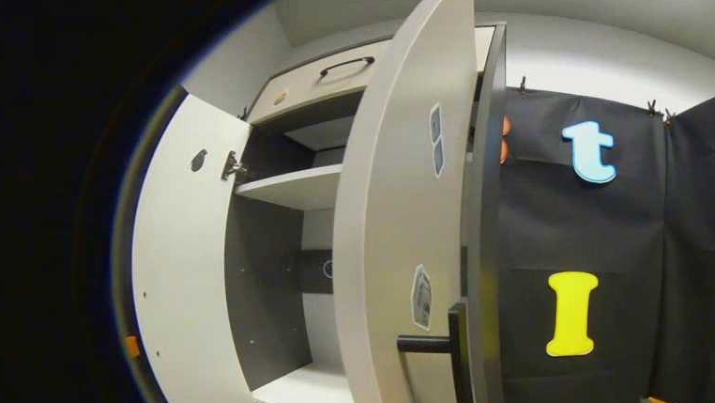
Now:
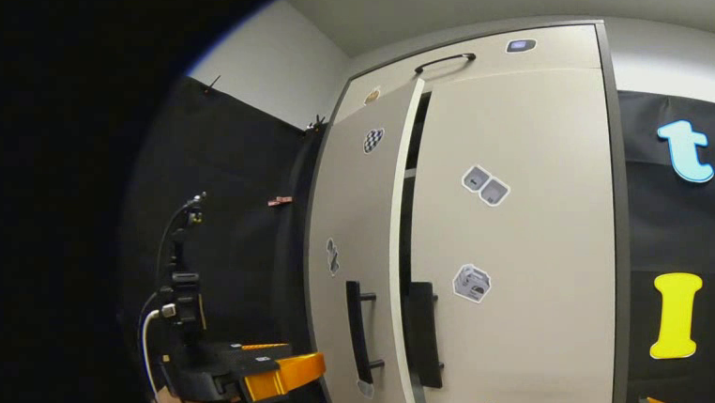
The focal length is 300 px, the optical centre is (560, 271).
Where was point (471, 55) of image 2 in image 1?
[370, 59]
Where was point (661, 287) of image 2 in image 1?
[556, 286]
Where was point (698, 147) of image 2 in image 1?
[603, 148]
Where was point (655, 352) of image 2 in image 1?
[551, 350]
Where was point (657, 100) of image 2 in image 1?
[568, 100]
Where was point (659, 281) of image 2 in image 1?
[553, 279]
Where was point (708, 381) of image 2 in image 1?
[609, 379]
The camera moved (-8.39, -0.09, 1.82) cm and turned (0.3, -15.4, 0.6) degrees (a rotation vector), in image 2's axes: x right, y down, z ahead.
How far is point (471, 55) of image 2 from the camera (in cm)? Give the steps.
Match in image 1: (370, 59)
Lens distortion: too large to triangulate
Depth by eye ≈ 35.4 cm
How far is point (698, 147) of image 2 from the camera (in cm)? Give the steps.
Match in image 1: (603, 148)
Lens distortion: too large to triangulate
Depth by eye ≈ 94.0 cm
